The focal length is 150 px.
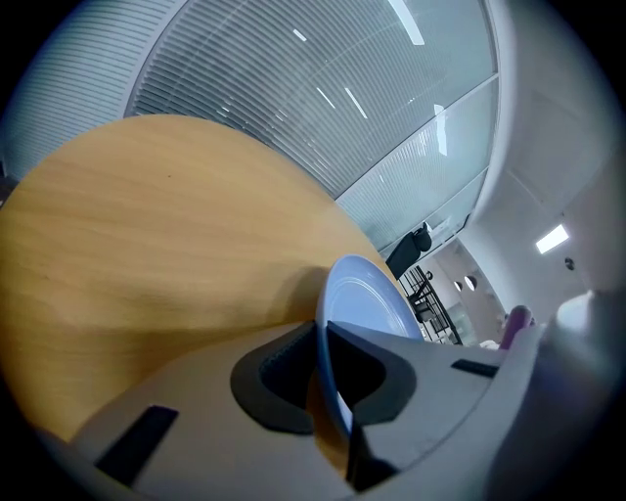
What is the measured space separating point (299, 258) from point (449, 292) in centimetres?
626.0

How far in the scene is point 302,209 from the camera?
31.3 centimetres

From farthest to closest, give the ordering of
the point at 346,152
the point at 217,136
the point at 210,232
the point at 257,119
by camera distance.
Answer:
the point at 346,152 > the point at 257,119 > the point at 217,136 > the point at 210,232

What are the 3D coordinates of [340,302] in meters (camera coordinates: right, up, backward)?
(0.028, -0.056, -0.151)

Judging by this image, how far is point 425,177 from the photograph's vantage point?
2.963ft

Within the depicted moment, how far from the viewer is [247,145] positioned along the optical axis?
0.325 m

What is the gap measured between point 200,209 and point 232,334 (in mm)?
114

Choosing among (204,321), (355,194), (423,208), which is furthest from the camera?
(423,208)

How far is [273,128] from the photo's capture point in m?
0.474

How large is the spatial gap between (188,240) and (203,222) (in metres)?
0.026

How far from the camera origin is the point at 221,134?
0.251m

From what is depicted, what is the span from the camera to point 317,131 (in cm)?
53.0

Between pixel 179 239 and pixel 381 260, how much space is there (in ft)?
2.542

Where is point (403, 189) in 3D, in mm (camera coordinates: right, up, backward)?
(656, 448, -951)

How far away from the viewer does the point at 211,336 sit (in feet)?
0.243

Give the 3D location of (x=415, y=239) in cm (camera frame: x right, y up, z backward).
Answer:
(80.5, 8.6, -104.8)

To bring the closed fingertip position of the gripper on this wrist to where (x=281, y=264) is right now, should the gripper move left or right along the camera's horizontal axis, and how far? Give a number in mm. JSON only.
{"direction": "left", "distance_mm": 44}

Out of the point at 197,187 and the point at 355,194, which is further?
the point at 355,194

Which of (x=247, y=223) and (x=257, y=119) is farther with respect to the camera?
(x=257, y=119)

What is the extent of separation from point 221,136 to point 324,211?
1.077 feet

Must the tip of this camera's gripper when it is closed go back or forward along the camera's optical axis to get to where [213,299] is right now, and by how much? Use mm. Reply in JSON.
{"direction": "back", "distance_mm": 24}

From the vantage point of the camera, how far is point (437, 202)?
122.7cm

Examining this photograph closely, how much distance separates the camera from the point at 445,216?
5.100 feet

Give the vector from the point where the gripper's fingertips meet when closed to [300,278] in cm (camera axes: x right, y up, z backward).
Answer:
(-2.4, 2.0, -6.0)

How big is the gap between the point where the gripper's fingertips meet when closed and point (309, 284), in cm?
6.8

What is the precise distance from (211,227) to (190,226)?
2.0 cm
